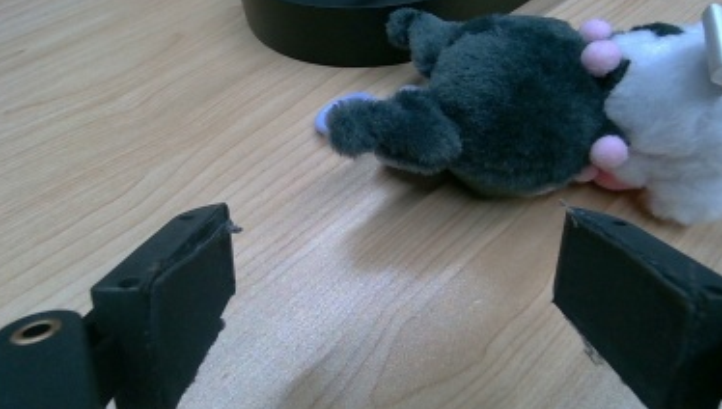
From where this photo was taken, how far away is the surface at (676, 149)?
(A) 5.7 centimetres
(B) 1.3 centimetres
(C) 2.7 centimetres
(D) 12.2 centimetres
D
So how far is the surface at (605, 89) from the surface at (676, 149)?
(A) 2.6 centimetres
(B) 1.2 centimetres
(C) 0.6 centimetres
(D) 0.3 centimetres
A
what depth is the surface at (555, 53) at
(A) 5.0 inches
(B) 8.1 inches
A
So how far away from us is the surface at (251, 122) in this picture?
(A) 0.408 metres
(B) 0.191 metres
B
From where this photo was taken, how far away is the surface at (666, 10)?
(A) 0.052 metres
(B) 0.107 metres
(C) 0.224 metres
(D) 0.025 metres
C
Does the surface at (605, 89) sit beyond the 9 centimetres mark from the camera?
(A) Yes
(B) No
A
